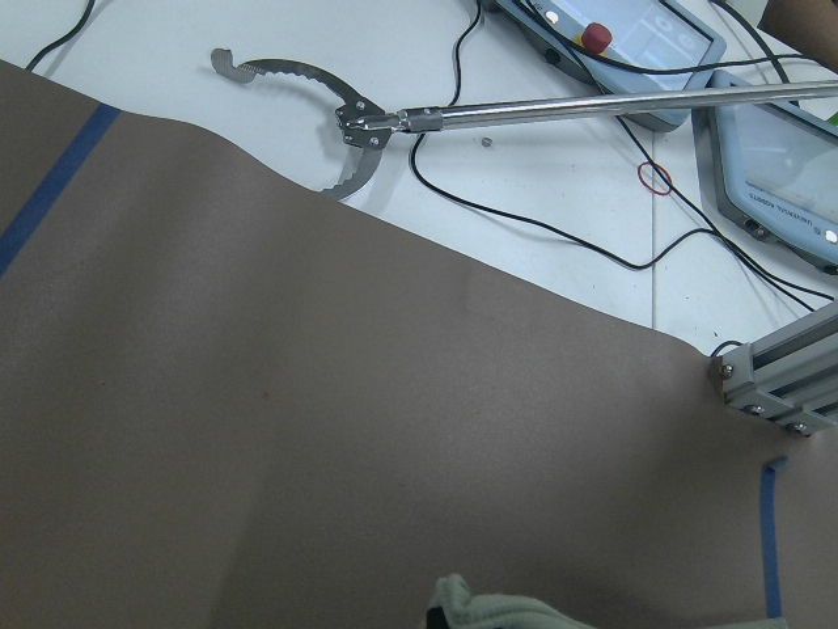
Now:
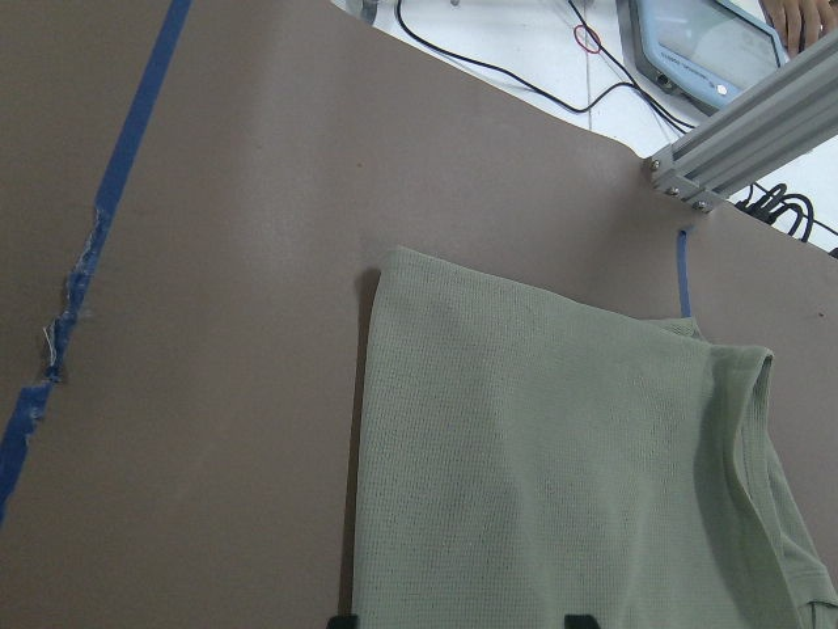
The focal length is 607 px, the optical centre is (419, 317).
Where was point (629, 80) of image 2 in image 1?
[707, 226]
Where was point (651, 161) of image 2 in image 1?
[721, 364]
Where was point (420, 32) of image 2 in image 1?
[439, 180]
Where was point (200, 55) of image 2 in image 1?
[63, 253]
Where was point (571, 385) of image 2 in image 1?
out of view
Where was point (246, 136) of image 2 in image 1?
[99, 366]
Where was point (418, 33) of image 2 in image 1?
[435, 182]
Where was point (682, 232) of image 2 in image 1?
[769, 469]
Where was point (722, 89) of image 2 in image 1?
[830, 236]
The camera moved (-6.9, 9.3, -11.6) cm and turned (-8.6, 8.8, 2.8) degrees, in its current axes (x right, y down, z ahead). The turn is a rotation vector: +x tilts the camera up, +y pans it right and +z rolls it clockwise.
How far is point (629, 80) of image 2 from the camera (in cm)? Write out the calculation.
Same point in image 1: (707, 226)
Lens distortion: small
With the camera's turn undone = (707, 226) rotated by (8.6, -8.8, -2.8) degrees = (601, 126)
Disparity in y = 126 - 80 = 46 px
Pixels from centre = 126 - 317 = -191 px
Depth = (focal length * move down - pixels from centre * move ahead) / disparity = (607 * 9.3 - (-191) * (-11.6)) / 46 = (5645.1 - 2215.6) / 46 = 3429.5 / 46 = 74.6 cm
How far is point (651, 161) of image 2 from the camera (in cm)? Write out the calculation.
Same point in image 1: (721, 364)
Lens distortion: small
With the camera's turn undone = (721, 364) rotated by (8.6, -8.8, -2.8) degrees = (612, 261)
Disparity in y = 261 - 161 = 100 px
Pixels from centre = 261 - 317 = -56 px
Depth = (focal length * move down - pixels from centre * move ahead) / disparity = (607 * 9.3 - (-56) * (-11.6)) / 100 = (5645.1 - 649.6) / 100 = 4995.5 / 100 = 50.0 cm
